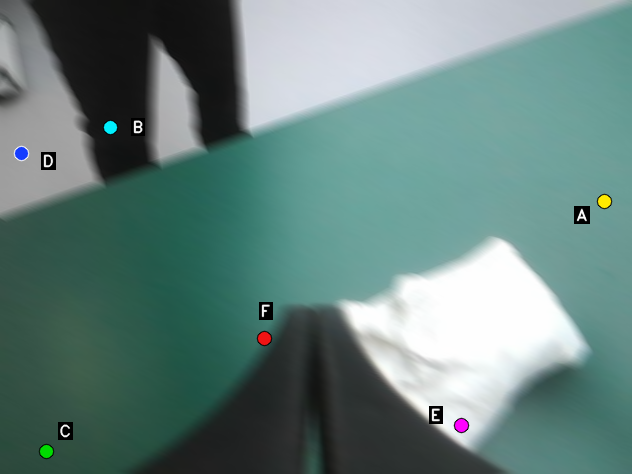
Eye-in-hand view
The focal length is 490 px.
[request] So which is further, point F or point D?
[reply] point D
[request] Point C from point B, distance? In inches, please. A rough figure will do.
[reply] 30
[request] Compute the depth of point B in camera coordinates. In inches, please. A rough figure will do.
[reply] 43
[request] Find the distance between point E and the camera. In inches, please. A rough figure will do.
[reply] 16
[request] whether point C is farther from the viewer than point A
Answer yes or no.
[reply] No.
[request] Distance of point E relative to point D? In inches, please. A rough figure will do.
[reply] 74
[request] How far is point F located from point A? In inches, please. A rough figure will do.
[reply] 17
